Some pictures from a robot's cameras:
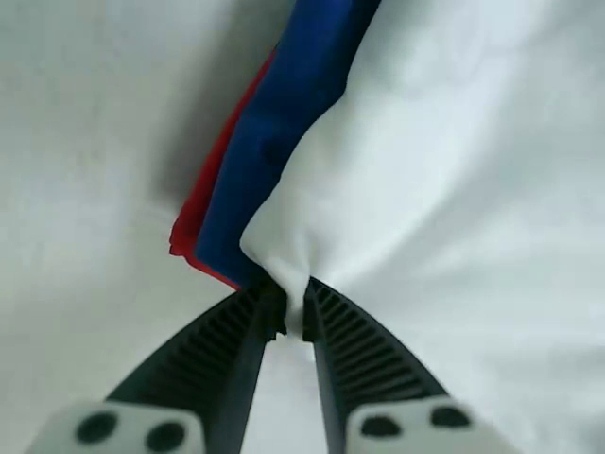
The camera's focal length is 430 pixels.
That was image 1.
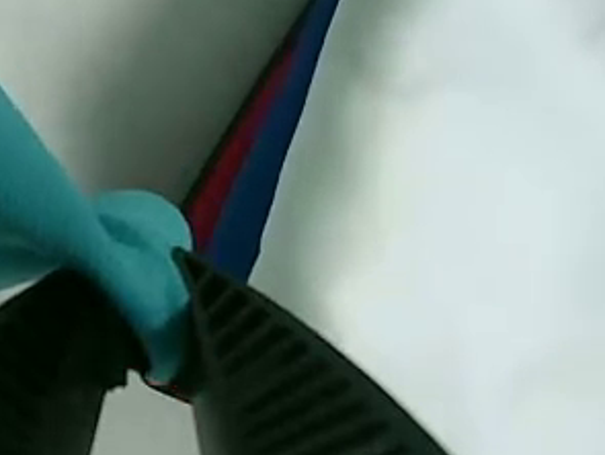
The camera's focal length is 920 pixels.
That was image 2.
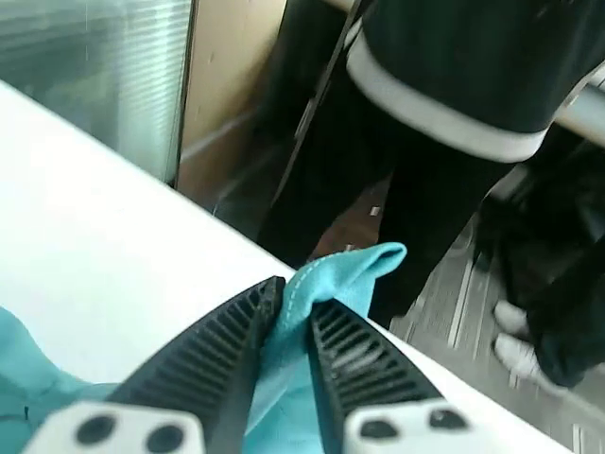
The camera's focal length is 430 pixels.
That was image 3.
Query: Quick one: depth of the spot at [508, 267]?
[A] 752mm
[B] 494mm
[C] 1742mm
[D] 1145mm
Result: C
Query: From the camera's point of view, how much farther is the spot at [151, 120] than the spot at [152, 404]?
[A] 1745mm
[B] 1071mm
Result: B
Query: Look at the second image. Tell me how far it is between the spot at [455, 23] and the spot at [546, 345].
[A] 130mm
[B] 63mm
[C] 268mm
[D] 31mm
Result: B
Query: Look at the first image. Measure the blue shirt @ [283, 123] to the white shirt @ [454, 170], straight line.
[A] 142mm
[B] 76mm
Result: B
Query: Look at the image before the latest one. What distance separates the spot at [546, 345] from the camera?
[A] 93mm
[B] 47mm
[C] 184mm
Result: C
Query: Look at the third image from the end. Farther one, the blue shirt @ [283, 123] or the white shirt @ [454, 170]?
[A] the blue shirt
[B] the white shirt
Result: B
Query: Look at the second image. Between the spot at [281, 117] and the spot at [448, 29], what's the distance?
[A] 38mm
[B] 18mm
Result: A
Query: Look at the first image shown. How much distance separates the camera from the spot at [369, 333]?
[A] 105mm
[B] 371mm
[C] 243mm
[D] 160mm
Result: A
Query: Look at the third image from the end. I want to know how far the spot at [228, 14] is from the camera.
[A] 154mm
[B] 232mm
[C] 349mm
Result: A
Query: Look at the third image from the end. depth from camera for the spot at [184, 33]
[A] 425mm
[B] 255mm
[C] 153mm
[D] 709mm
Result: C
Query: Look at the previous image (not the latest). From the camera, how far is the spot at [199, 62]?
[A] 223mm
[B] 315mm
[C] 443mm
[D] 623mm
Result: A
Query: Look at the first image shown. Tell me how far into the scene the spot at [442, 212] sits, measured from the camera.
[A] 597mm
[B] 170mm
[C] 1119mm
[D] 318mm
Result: B
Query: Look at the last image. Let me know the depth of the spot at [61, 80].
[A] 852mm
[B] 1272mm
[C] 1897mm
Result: A
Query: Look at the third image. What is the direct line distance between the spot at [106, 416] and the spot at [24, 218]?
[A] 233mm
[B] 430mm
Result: B
